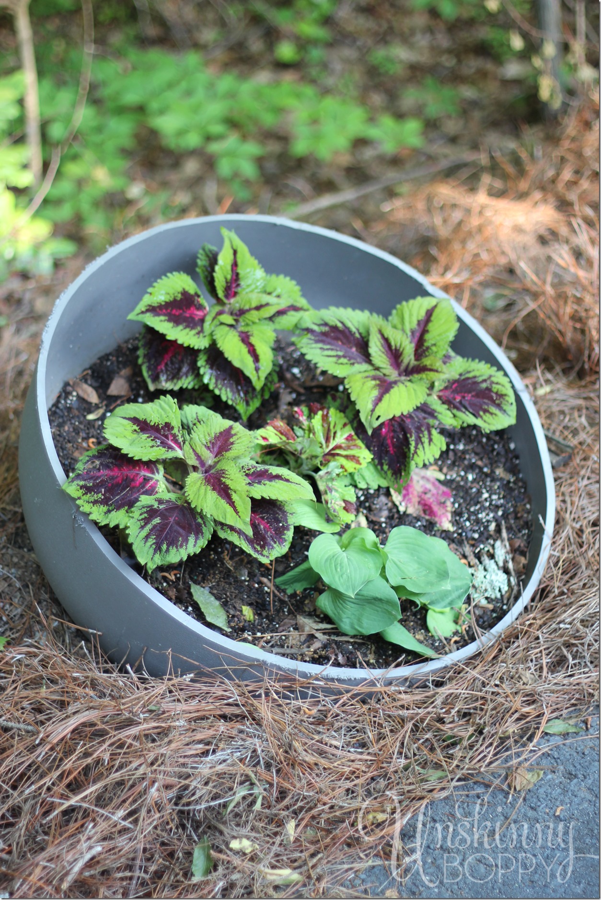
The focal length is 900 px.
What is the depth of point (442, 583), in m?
0.755
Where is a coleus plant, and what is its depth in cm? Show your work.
Location: (187, 485)
Endpoints: (80, 460), (318, 518)
Apparent size = sqrt((318 - 80)^2 + (518 - 460)^2) = 245 px
Physical size ≈ 19.8 cm
Distance from the camera = focal length * physical size / apparent size = 900 * 19.8 / 245 = 72.7 cm
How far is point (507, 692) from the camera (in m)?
0.753
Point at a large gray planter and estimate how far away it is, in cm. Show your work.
Location: (105, 327)
Endpoints: (52, 582), (412, 269)
Apparent size = sqrt((412 - 52)^2 + (582 - 269)^2) = 477 px
Physical size ≈ 42.8 cm
Distance from the camera = focal length * physical size / apparent size = 900 * 42.8 / 477 = 80.8 cm
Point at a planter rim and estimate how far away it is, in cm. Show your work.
Location: (251, 649)
Endpoints: (78, 278), (500, 631)
Apparent size = sqrt((500 - 78)^2 + (631 - 278)^2) = 550 px
Physical size ≈ 45.7 cm
Distance from the camera = focal length * physical size / apparent size = 900 * 45.7 / 550 = 74.8 cm
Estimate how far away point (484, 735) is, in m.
0.738
